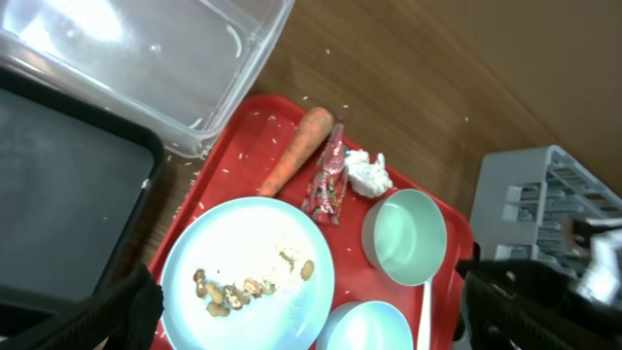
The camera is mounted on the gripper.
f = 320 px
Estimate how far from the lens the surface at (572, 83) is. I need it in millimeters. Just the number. 558
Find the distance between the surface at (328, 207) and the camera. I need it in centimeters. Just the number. 39.4
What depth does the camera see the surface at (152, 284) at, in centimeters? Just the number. 9.2
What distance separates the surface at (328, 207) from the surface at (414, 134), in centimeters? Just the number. 19.6
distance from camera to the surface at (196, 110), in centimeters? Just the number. 34.4
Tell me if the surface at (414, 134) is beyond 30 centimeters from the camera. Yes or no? Yes
